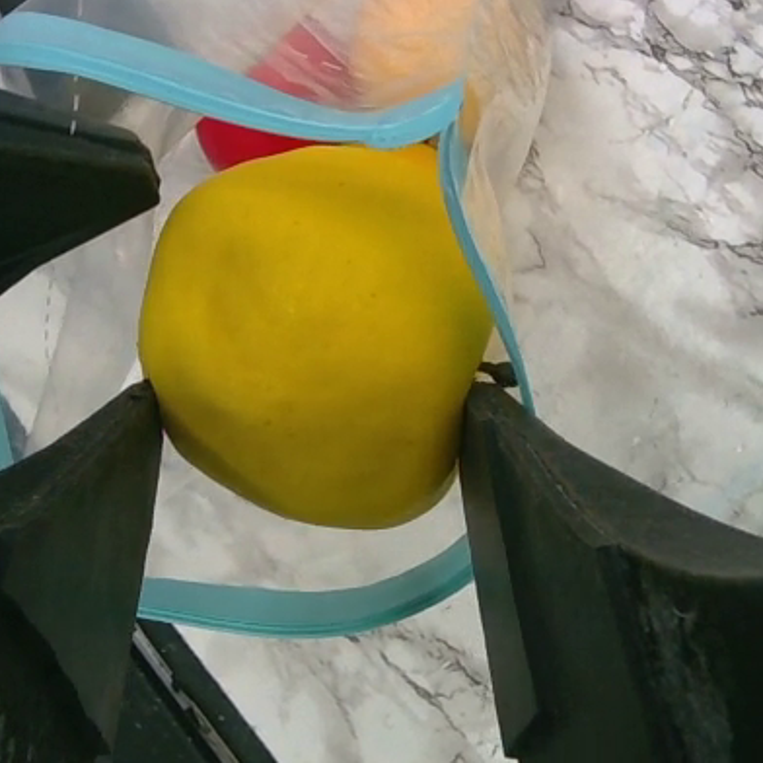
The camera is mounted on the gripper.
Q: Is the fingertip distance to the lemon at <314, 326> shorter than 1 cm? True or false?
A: False.
